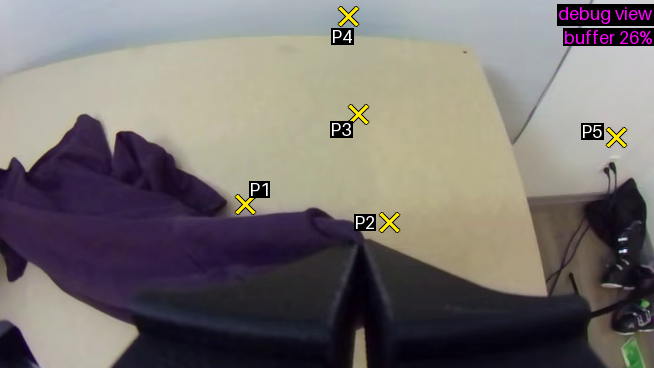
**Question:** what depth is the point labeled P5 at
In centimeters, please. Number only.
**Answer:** 77.3

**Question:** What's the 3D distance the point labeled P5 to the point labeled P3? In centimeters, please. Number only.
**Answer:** 100.1

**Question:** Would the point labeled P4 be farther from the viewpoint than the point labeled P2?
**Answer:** yes

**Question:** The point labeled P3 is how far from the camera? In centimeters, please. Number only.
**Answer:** 40.4

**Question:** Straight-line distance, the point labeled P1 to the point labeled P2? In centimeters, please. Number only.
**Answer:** 15.3

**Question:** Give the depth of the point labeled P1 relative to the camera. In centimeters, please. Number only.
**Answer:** 34.4

